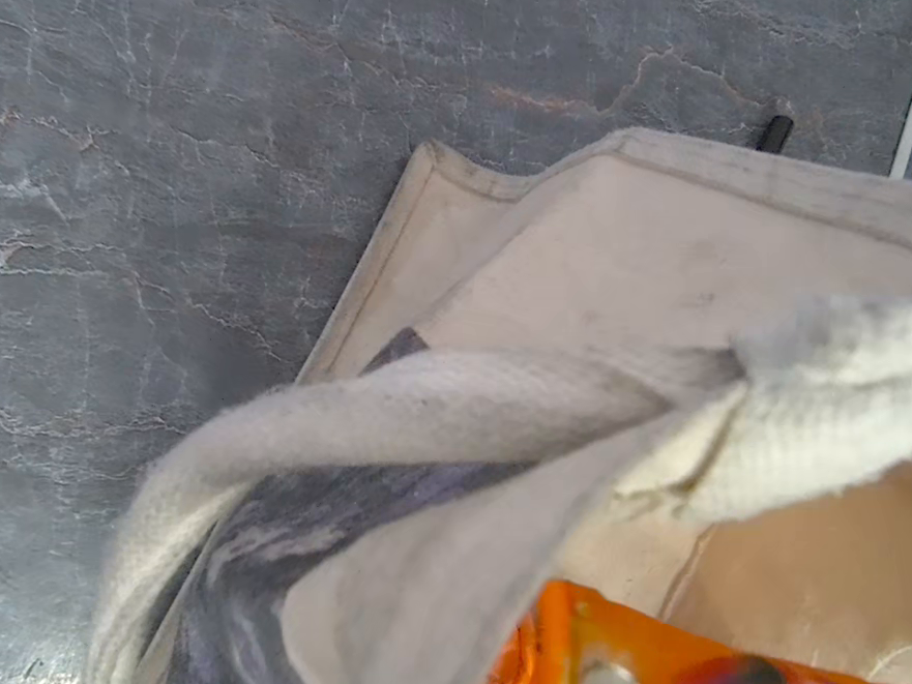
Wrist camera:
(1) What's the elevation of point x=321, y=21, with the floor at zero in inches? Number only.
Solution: 0.0
